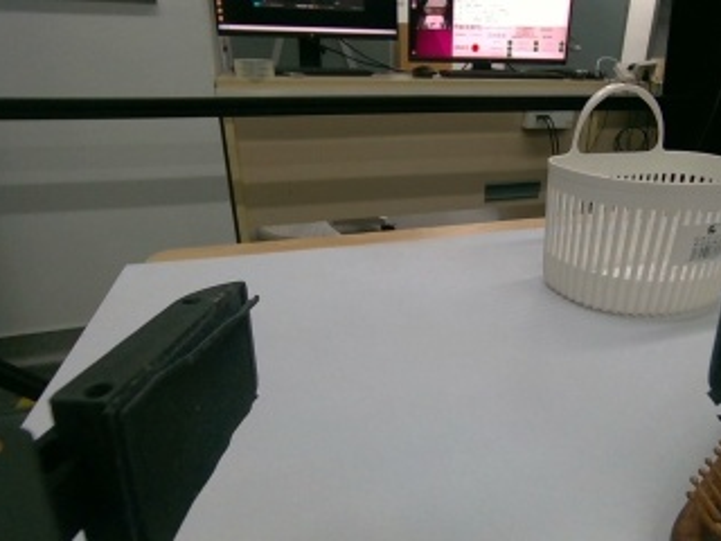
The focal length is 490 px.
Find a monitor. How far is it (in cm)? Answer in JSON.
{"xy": [483, 32], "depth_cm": 177.4}
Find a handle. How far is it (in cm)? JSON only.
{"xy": [618, 86], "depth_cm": 39.7}
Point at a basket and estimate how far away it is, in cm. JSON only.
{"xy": [647, 210], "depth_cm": 32.2}
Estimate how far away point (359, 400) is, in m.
0.268
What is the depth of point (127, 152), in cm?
126.5
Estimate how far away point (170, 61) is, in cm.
121.3
